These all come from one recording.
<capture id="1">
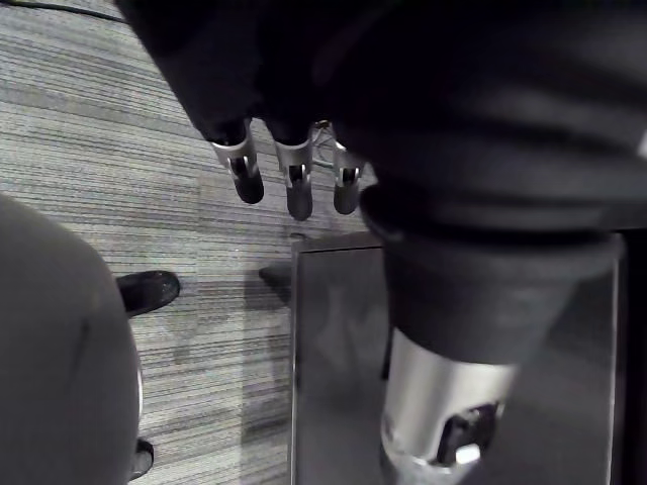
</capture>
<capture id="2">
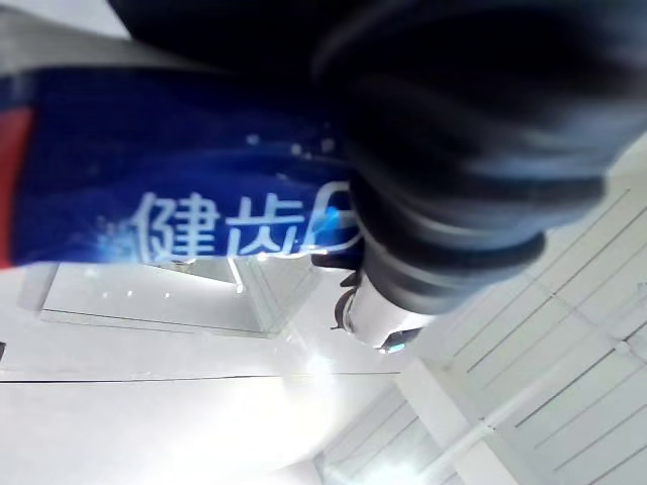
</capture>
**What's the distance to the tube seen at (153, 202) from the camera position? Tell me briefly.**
Approximately 0.113m.

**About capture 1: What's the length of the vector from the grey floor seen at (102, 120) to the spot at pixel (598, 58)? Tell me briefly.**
Approximately 0.629m.

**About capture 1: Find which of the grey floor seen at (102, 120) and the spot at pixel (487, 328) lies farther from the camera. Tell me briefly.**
I'd go with the grey floor seen at (102, 120).

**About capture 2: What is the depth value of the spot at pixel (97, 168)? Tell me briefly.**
The depth is 0.100m.

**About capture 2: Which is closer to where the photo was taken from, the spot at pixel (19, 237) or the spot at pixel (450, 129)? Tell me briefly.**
The spot at pixel (450, 129), it seems.

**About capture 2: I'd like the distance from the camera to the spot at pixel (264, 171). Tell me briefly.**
About 0.119m.

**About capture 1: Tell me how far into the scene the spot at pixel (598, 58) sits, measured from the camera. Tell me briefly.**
The camera is 0.044m from the spot at pixel (598, 58).

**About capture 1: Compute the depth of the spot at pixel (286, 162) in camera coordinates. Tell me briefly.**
Looks like 0.138m.

